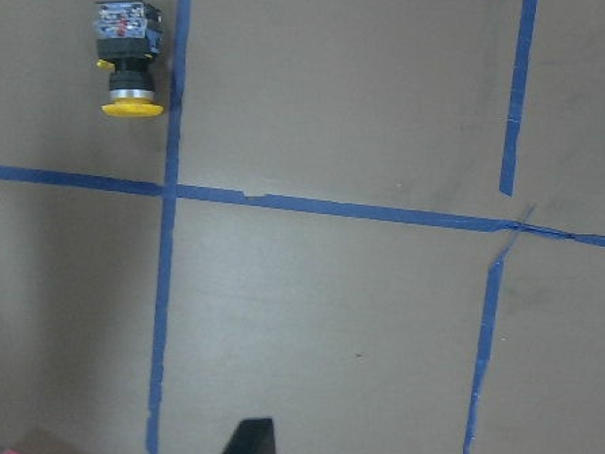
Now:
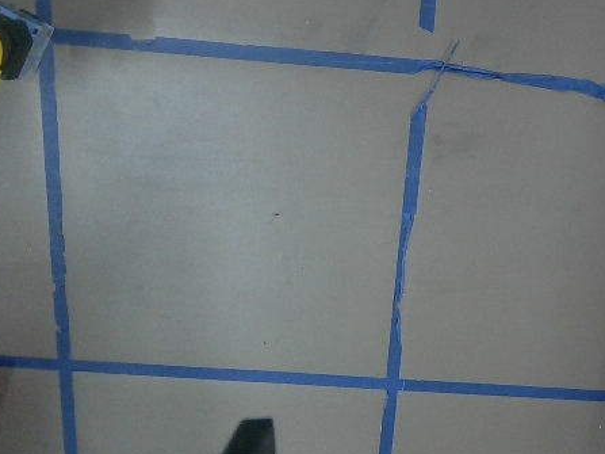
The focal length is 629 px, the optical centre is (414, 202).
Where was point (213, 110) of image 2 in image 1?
[309, 258]
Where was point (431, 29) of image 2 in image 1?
[509, 193]
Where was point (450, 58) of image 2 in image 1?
[526, 220]
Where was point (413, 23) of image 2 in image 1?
[494, 188]
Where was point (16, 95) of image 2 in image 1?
[139, 240]
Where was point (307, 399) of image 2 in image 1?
out of view
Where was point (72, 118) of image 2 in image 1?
[184, 261]
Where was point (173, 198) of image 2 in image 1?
[266, 336]
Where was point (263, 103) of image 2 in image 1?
[354, 254]
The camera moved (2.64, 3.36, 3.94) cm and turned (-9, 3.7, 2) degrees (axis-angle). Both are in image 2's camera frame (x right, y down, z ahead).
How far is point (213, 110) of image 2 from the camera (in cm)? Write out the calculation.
In image 1: (309, 258)
Lens distortion: small
Without the rotation = (309, 258) rotated by (9, -3.7, -2) degrees = (267, 163)
Shift in x = 267 - 213 = 54 px
Pixels from centre = 267 - 414 = -147 px
Depth = (focal length * move right - pixels from centre * move ahead) / shift = (629 * 2.64 - (-147) * 3.94) / 54 = (1660.56 - (-579.18)) / 54 = 2239.74 / 54 = 41.5 cm
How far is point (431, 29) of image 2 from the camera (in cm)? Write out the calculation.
In image 1: (509, 193)
Lens distortion: small
Without the rotation = (509, 193) rotated by (9, -3.7, -2) degrees = (467, 91)
Shift in y = 91 - 29 = 62 px
Pixels from centre = 91 - 202 = -111 px
Depth = (focal length * move down - pixels from centre * move ahead) / shift = (629 * 3.36 - (-111) * 3.94) / 62 = (2113.44 - (-437.34)) / 62 = 2550.78 / 62 = 41.1 cm
